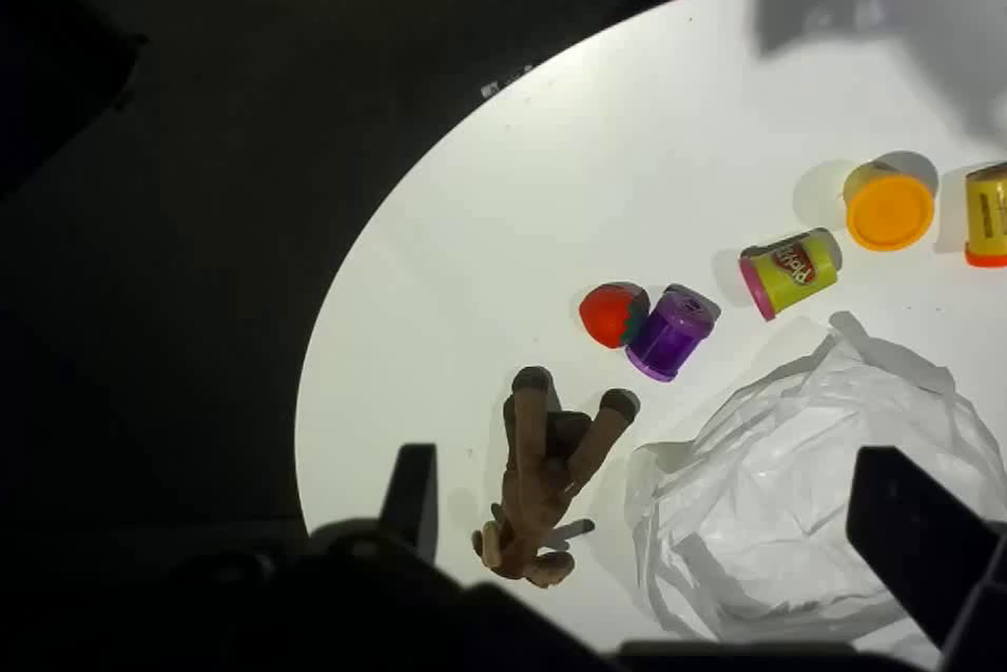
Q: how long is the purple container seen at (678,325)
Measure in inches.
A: 2.7
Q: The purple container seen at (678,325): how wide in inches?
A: 1.6
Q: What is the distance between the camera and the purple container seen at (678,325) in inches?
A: 22.8
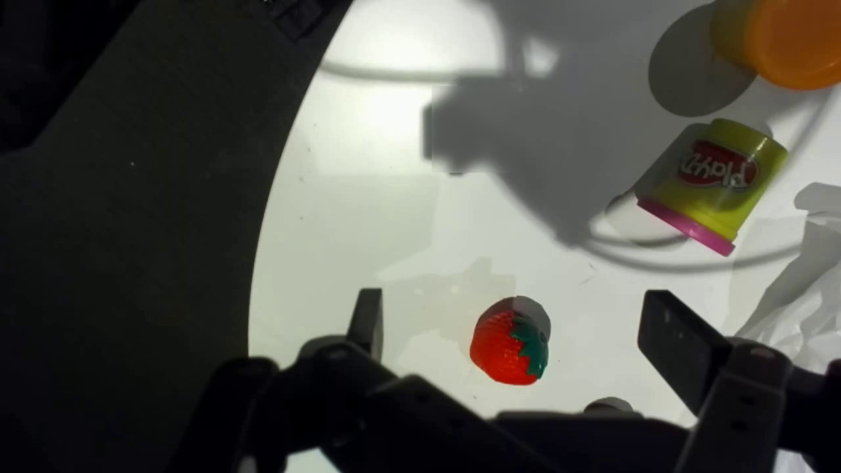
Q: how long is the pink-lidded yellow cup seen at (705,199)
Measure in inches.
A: 2.2
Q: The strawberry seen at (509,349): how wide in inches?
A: 1.8
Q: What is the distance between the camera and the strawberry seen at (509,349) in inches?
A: 11.3
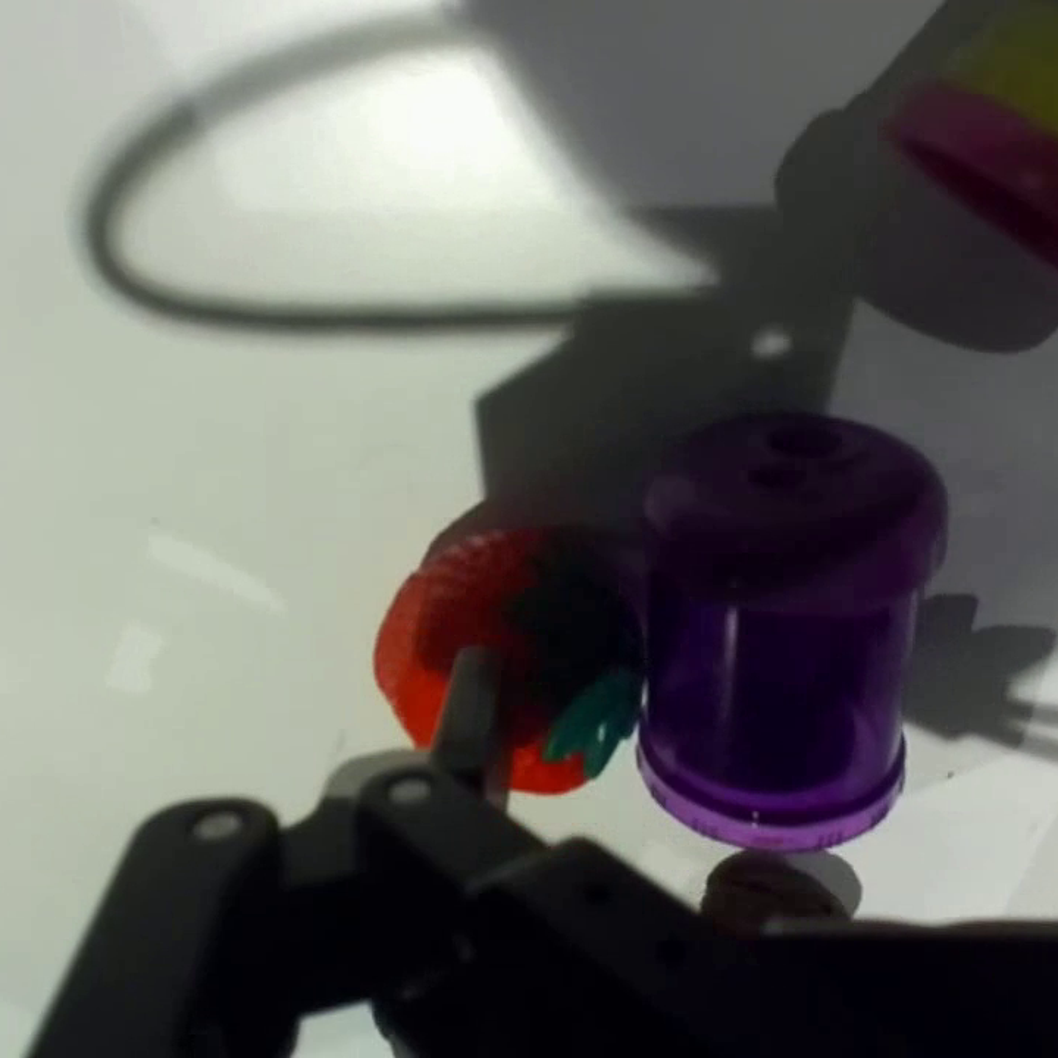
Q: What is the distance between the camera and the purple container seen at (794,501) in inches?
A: 5.9
